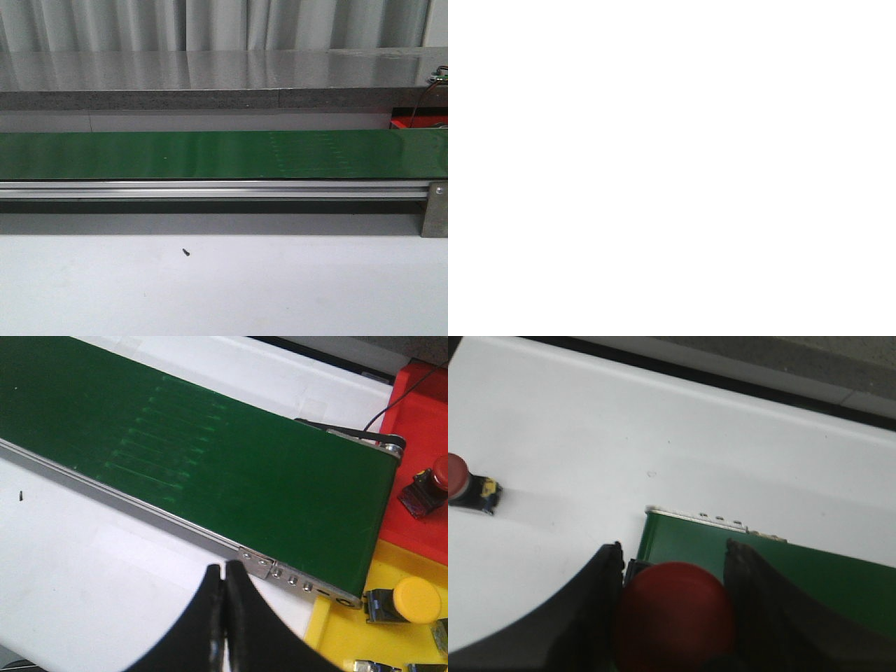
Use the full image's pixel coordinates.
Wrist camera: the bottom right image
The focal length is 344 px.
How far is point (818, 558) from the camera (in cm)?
27.3
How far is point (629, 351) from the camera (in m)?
0.374
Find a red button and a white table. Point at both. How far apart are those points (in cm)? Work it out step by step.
Red button: pixel (462, 483), depth ≈ 25.3 cm
White table: pixel (658, 426), depth ≈ 36.4 cm
Offset in the image plane ≈ 15.1 cm
Depth offset = 36.4 − 25.3 = 11.1 cm
Straight-line distance = √(offset in the image plane² + depth offset²) = √(15.1² + 11.1²) = 18.7 cm
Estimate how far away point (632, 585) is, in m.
0.106
